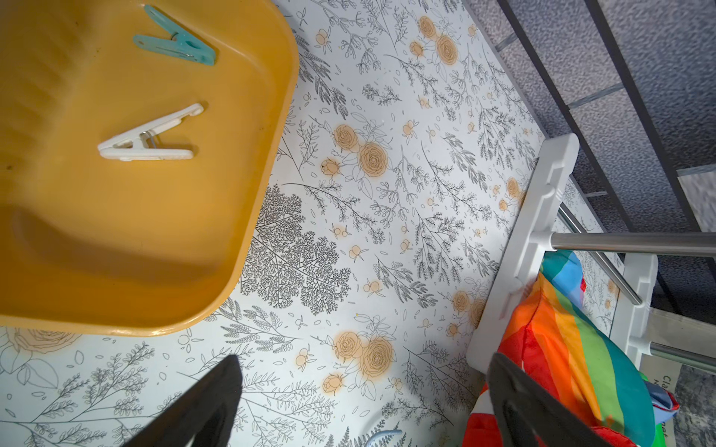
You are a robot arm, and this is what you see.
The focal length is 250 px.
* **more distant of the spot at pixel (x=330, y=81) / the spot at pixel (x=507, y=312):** spot at pixel (x=507, y=312)
